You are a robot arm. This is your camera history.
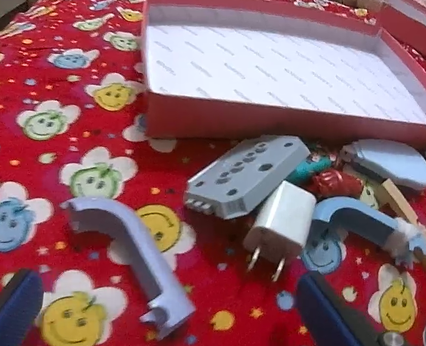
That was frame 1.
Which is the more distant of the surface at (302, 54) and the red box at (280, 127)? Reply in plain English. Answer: It's the surface at (302, 54).
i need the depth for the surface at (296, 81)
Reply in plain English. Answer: It's 24.4 cm away.
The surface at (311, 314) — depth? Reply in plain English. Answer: Close to 9.7 cm.
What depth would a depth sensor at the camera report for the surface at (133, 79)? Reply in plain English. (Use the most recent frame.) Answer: The surface at (133, 79) sits about 21.3 cm away.
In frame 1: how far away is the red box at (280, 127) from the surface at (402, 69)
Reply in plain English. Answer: ~23.0 cm
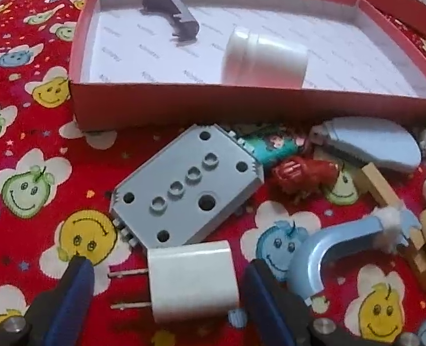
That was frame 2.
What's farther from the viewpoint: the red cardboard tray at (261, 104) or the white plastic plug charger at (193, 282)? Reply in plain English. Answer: The red cardboard tray is farther.
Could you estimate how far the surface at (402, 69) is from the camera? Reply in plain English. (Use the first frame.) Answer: It's about 29.3 cm away.
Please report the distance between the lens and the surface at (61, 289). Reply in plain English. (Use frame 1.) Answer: The depth is 11.7 cm.
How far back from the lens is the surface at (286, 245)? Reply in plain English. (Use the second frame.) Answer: That's 13.4 cm.
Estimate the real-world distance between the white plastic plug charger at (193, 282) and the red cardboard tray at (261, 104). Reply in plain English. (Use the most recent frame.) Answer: Looks like 9.8 cm.
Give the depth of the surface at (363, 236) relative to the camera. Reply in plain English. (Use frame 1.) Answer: It's about 15.6 cm away.
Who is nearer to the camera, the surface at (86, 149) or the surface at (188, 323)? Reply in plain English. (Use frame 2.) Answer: That would be the surface at (188, 323).
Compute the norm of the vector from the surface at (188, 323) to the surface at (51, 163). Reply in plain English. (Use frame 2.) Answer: approx 10.1 cm
